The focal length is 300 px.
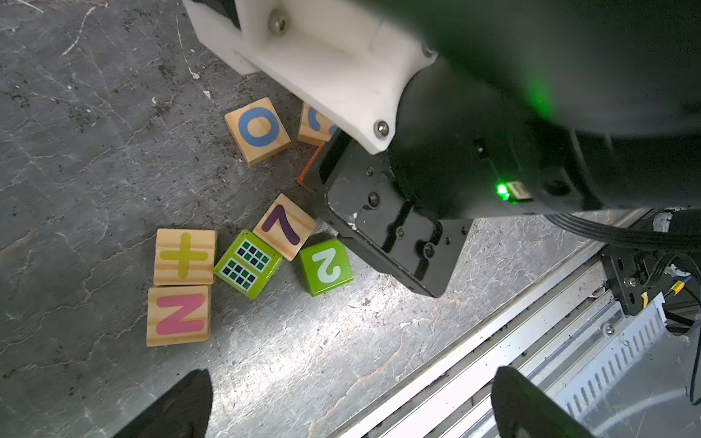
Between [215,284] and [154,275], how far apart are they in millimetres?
33

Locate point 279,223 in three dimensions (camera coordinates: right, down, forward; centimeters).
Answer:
(-4.4, 0.2, 18.3)

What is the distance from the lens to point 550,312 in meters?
0.266

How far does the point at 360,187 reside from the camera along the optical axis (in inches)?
4.10

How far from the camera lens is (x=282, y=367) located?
192 mm

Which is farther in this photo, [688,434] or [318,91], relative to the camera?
[688,434]

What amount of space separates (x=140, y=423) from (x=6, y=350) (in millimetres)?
151

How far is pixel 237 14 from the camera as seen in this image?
0.317 feet

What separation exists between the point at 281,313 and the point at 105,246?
4.16 inches

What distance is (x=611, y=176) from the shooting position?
63 mm

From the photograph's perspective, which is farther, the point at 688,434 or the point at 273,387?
the point at 688,434

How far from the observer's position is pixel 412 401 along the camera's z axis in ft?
0.721

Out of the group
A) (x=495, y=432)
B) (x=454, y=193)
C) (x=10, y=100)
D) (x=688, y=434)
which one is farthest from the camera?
(x=688, y=434)

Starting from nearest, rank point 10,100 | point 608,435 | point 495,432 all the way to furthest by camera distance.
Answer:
1. point 10,100
2. point 495,432
3. point 608,435

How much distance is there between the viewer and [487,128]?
7.6 cm

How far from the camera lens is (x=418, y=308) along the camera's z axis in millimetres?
226

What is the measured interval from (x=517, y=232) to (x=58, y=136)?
33.0cm

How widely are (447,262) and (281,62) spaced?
0.313 ft

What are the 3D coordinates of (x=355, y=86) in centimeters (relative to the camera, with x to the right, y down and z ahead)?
(0.2, -4.3, 10.2)

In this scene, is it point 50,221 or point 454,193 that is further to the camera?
point 50,221

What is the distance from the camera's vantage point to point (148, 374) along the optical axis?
168 millimetres

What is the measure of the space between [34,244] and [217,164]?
9.9 cm

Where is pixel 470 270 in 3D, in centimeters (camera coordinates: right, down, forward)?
(10.0, 4.0, 24.4)
